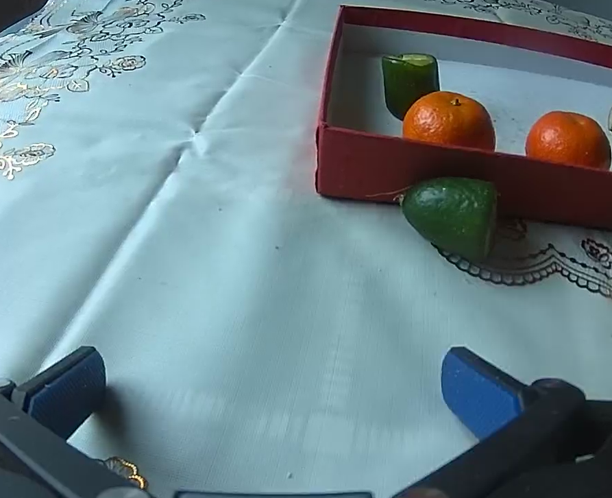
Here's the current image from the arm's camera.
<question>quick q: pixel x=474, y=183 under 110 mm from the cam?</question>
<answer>No.</answer>
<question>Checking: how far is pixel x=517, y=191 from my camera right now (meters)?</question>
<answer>Estimated at 0.202 m.</answer>
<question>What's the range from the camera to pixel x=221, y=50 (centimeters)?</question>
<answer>Its depth is about 34.8 cm.</answer>
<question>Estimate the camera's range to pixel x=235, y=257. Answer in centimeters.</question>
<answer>It's 19.2 cm away.</answer>
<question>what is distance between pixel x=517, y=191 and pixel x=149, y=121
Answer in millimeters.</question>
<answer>Around 194 mm, point to point.</answer>
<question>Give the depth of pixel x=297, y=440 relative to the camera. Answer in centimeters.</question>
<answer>Around 13.7 cm.</answer>
